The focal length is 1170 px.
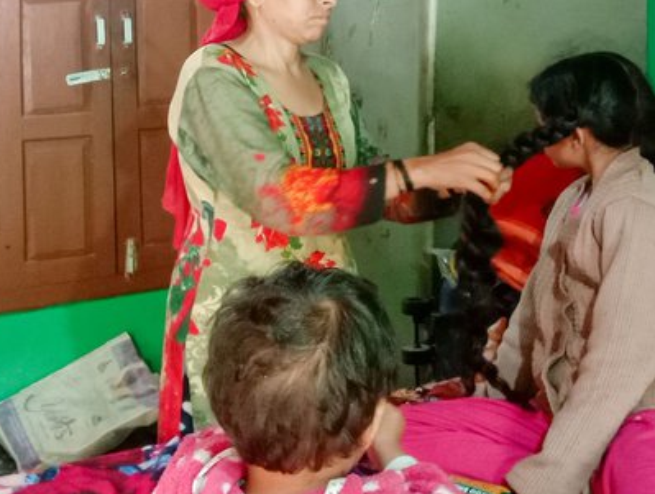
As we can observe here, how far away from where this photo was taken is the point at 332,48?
3345mm

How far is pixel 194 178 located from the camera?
7.02ft

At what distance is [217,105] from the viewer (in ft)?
6.64

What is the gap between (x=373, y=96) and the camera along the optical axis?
10.3 ft

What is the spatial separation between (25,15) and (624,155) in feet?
7.98

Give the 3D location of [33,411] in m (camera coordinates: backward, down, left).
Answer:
(-3.92, 0.55, 0.98)

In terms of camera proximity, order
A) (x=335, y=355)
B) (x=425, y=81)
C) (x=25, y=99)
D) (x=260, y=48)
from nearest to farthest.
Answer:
(x=335, y=355) → (x=260, y=48) → (x=425, y=81) → (x=25, y=99)

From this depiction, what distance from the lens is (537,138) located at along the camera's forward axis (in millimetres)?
2010

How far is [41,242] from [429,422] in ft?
7.13

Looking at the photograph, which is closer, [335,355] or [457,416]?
[335,355]

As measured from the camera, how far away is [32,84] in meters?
3.85

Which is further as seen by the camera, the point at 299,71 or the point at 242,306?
the point at 299,71

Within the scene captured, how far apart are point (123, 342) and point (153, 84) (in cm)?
89

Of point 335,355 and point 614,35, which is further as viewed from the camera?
point 614,35

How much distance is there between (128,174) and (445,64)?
1.53 m

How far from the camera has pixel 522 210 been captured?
2.44 m

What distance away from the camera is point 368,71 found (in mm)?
3166

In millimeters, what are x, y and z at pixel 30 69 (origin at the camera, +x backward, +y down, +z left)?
(-3842, -575, 964)

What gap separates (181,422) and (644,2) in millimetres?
1622

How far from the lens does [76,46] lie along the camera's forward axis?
3.90 metres

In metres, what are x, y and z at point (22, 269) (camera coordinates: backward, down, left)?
(-3.92, 0.08, 1.02)

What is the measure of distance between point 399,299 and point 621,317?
1283mm

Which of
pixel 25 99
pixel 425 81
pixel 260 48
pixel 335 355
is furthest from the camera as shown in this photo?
pixel 25 99
